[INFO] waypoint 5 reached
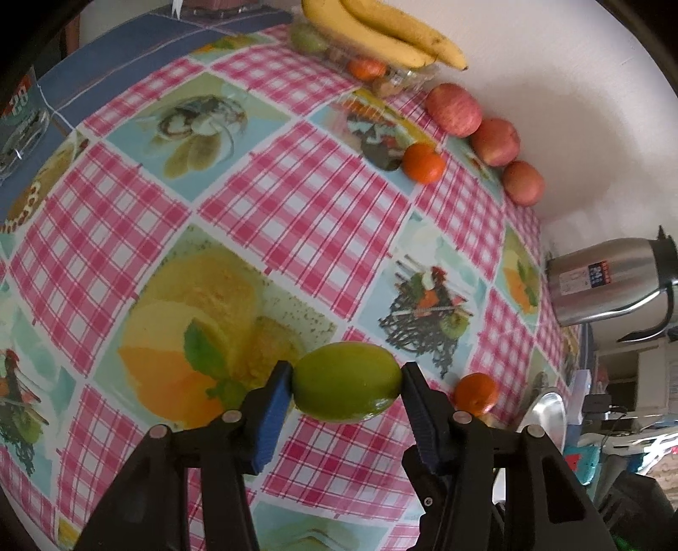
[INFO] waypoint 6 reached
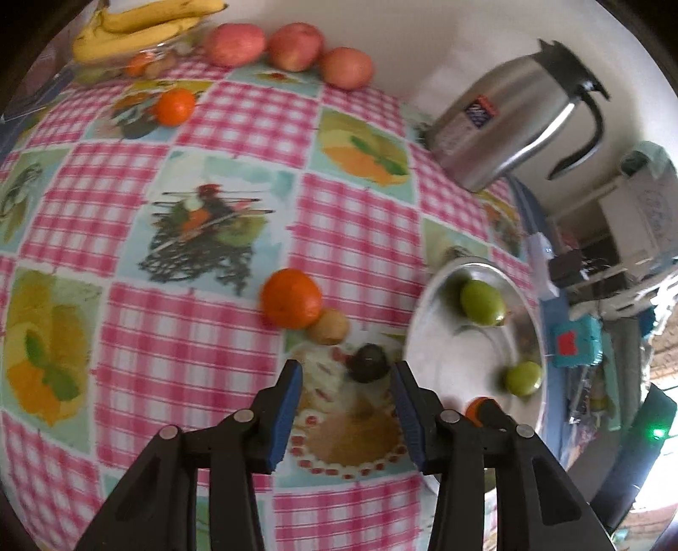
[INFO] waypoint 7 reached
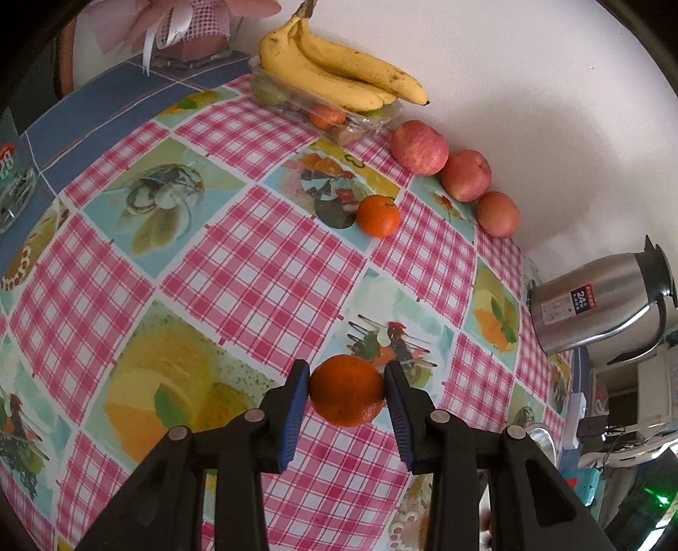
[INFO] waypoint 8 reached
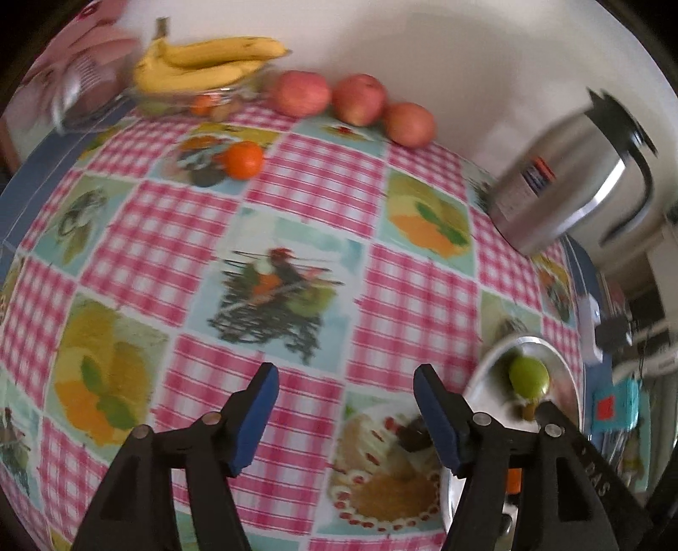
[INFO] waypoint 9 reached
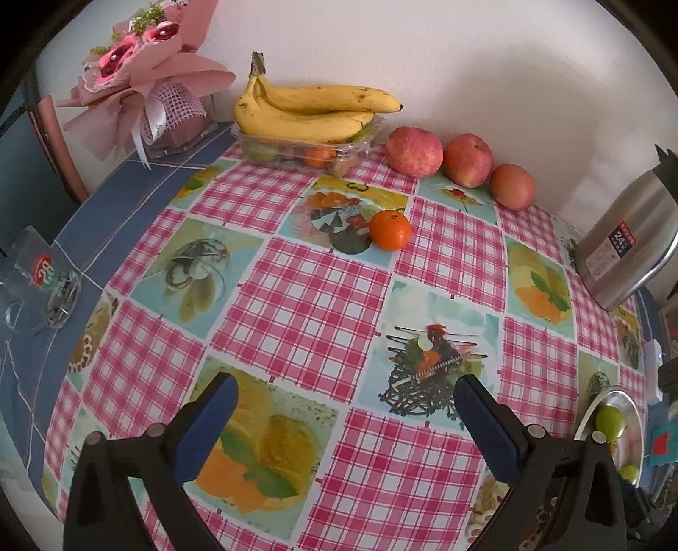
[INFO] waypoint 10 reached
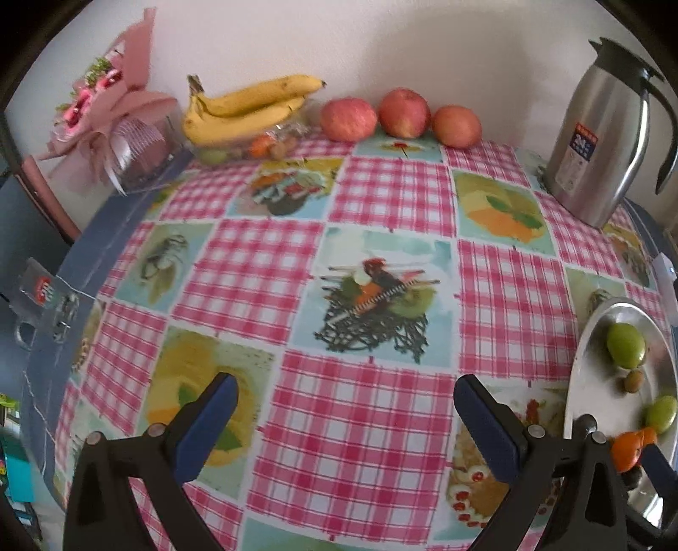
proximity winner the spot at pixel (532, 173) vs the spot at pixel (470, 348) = spot at pixel (470, 348)
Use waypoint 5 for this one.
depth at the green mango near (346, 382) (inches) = 3.9
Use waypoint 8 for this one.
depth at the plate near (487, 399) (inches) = 7.8
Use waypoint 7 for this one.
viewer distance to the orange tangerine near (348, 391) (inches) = 4.0
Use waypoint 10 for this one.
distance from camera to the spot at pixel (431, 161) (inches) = 10.8
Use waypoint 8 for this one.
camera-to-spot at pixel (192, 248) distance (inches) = 7.0
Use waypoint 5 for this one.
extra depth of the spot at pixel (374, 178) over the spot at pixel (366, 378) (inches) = 3.9
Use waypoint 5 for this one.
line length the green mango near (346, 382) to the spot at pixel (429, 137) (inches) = 11.1
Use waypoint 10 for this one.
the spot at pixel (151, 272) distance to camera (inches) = 9.1
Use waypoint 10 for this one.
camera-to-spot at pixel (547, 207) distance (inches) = 9.0
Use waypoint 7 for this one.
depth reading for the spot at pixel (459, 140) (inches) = 12.0
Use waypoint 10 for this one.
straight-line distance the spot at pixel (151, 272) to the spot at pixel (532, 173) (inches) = 20.1
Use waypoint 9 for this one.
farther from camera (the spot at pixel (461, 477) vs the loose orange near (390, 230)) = loose orange near (390, 230)
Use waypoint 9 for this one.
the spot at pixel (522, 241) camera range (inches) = 10.8
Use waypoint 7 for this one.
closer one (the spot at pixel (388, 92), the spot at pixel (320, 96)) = spot at pixel (320, 96)
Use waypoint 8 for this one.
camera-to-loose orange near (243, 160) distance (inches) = 7.4
